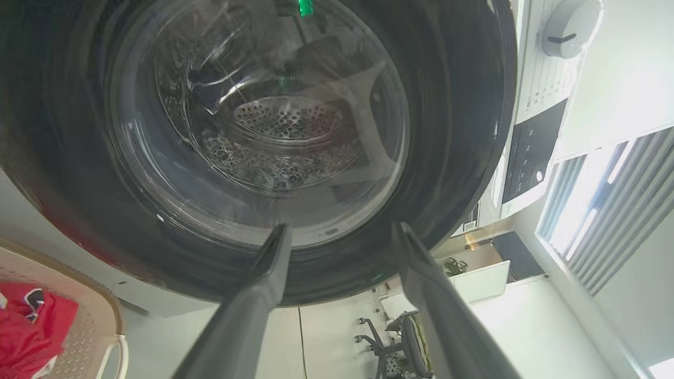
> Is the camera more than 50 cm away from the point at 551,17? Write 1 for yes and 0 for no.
0
